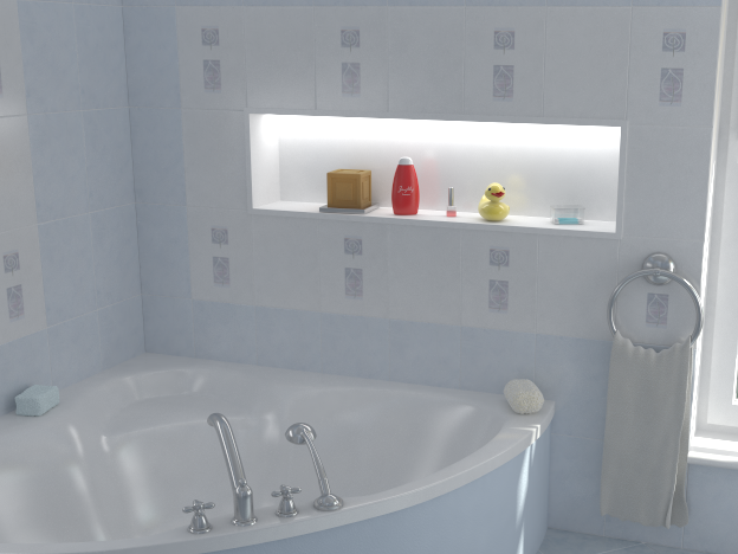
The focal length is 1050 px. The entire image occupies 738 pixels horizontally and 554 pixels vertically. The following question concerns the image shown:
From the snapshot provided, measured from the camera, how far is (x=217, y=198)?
368 centimetres

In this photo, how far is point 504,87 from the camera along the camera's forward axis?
3.20 metres

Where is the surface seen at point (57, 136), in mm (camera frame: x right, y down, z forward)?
(-976, -438, 3425)

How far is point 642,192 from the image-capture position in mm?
3093

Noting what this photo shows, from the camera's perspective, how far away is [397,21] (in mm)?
3297

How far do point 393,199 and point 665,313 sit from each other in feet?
3.15

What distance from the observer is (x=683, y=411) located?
10.1 ft

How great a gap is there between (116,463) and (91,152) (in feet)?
3.39

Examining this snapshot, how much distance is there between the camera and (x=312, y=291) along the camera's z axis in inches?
142

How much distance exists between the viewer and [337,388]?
352cm

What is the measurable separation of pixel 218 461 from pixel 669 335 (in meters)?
1.51

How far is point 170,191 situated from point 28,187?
0.55 metres

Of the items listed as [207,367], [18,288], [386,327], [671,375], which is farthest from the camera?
[207,367]

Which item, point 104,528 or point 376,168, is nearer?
point 104,528

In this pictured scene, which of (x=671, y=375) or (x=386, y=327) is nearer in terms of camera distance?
(x=671, y=375)

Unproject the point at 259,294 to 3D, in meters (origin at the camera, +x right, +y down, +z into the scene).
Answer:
(-0.38, 0.06, 3.69)

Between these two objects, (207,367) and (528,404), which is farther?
(207,367)

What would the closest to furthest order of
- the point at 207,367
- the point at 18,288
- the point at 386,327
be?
the point at 18,288
the point at 386,327
the point at 207,367

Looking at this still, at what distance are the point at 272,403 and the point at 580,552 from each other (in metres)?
1.12

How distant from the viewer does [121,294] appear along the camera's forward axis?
3780mm

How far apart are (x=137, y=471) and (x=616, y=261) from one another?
1.64 meters

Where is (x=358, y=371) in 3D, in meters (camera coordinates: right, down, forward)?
(-0.03, 0.32, 3.60)

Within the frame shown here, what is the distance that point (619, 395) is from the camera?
10.4ft
